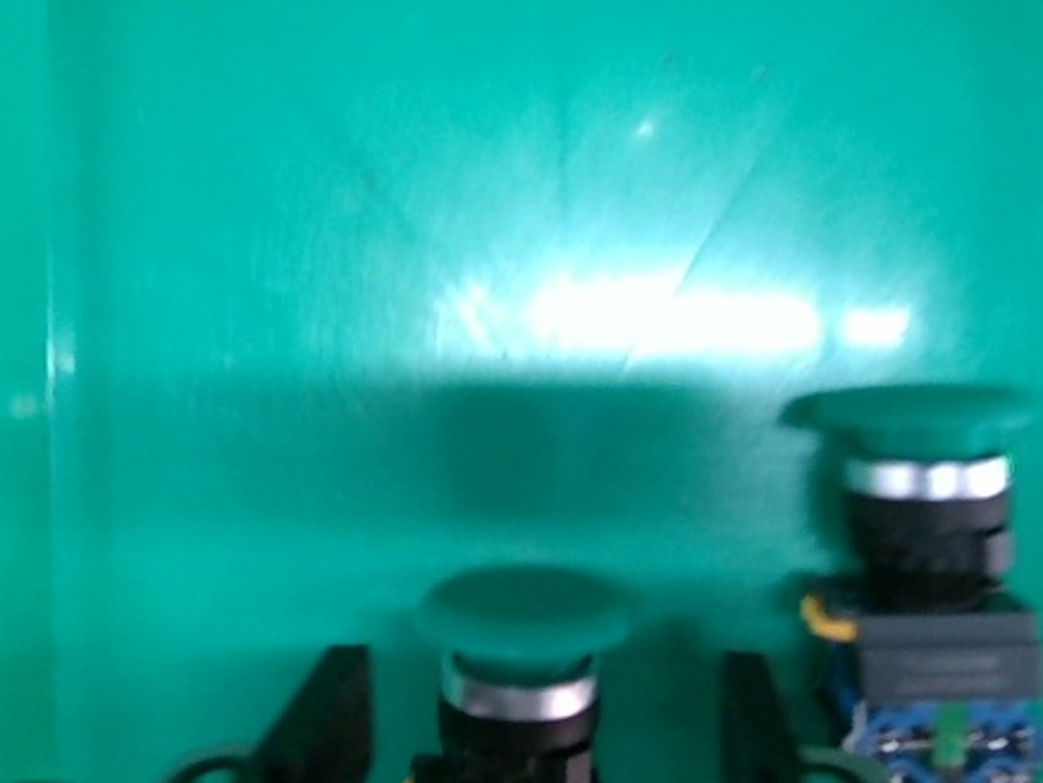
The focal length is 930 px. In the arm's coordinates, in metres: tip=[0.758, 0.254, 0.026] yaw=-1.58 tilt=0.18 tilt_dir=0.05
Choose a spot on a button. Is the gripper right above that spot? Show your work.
Button: at (526, 629)
Where the gripper would land: (551, 698)
Offset right in the image ≈ -0.004 m
Offset up in the image ≈ 0.012 m
Image right, in the arm's axes = (cos(yaw), sin(yaw)) = (cos(-1.58), sin(-1.58)) = (-0.009, -1.000)
Image up, in the arm's axes = (-sin(yaw), cos(yaw)) = (1.000, -0.009)
Move = offset right × image right + offset up × image up = -0.004 × (-0.009, -1.000) + 0.012 × (1.000, -0.009) = (0.012, 0.004) m
New position = tip + move = (0.758, 0.254) + (0.012, 0.004) = (0.770, 0.258) m
Length of the move = √(0.012² + 0.004²) = 0.013 m
Lined up (within 0.02 m)? 0.013 < 0.02, so yes
